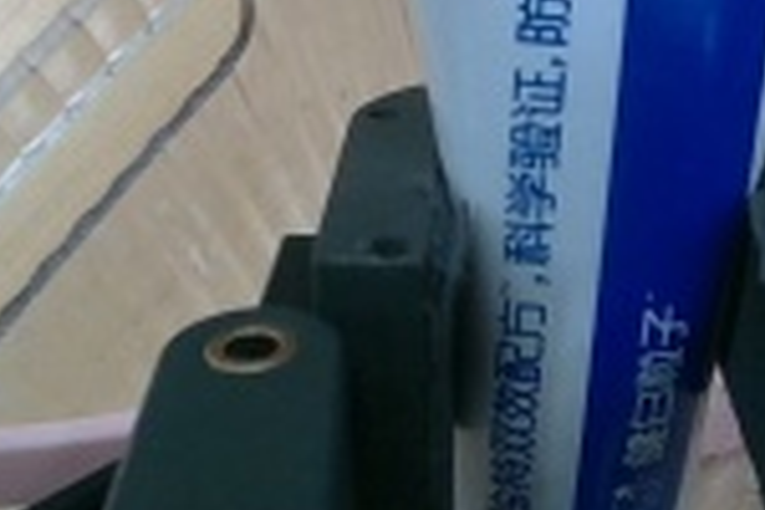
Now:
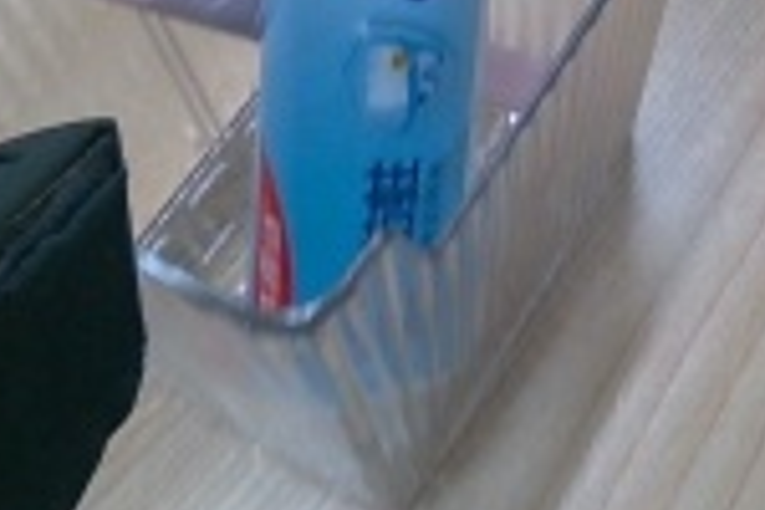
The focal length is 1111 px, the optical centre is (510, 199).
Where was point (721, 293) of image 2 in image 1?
out of view
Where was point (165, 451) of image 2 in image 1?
out of view
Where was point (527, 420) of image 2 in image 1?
out of view
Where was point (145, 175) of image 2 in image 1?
out of view
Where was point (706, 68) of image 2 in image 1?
out of view
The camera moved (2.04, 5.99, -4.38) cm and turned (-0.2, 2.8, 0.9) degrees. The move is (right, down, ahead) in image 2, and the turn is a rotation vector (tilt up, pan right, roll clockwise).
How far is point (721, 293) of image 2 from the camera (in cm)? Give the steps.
Match in image 1: out of view, so can't triangulate
Depth ≈ 22.3 cm
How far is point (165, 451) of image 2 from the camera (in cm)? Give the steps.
Match in image 1: out of view, so can't triangulate
Depth ≈ 21.0 cm
